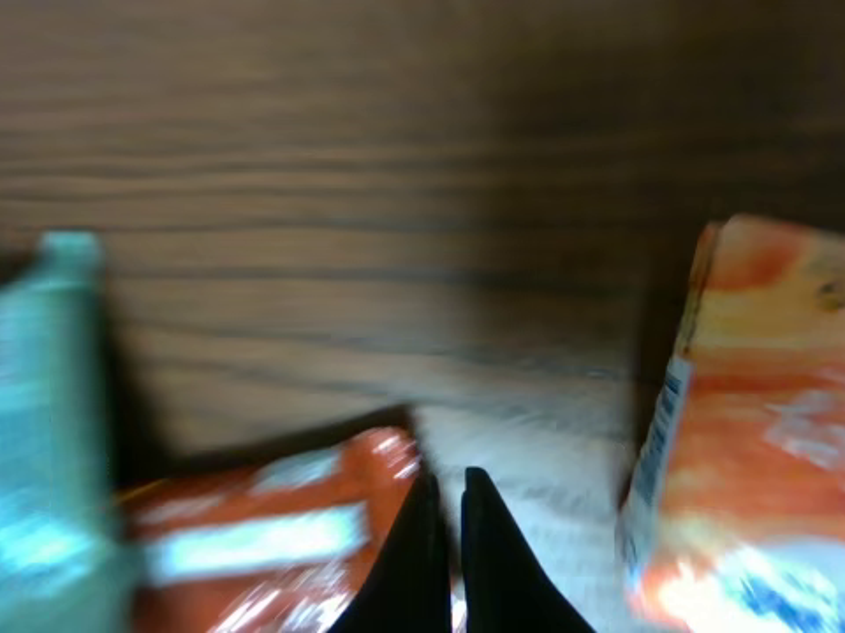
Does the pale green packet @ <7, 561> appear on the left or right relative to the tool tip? left
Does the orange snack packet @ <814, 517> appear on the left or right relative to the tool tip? right
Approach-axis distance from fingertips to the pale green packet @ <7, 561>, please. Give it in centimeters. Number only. 1.7
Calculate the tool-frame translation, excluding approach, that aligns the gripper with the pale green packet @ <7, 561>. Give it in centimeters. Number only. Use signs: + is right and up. -9.4, -2.9
